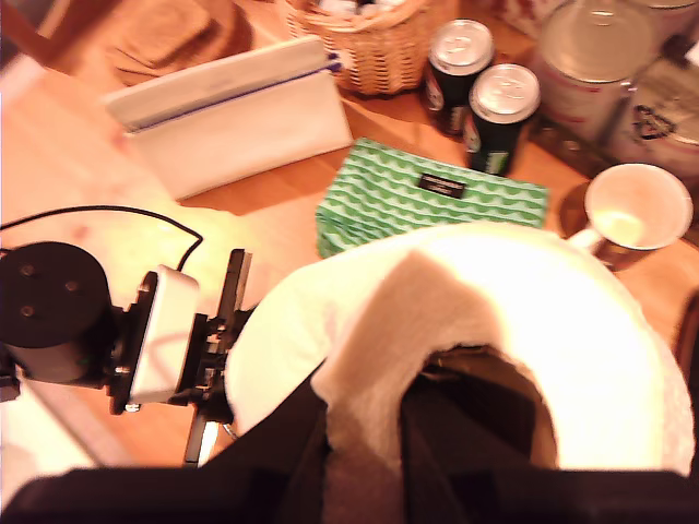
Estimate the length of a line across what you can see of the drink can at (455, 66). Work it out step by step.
True size ≈ 11.3 cm
Endpoints: (433, 121), (474, 20)
Apparent size = √((474 - 433)² + (121 - 20)²) = 109 px
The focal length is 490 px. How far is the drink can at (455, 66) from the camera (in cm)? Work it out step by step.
Distance = focal length · true size / apparent size = 490 · 11.3 / 109 = 50.8 cm
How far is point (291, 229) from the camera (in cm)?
56.1
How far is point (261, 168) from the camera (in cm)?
58.3
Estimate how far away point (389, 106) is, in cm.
59.8
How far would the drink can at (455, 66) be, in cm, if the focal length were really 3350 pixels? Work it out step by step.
Distance = focal length · true size / apparent size = 3350 · 11.3 / 109 = 347.3 cm
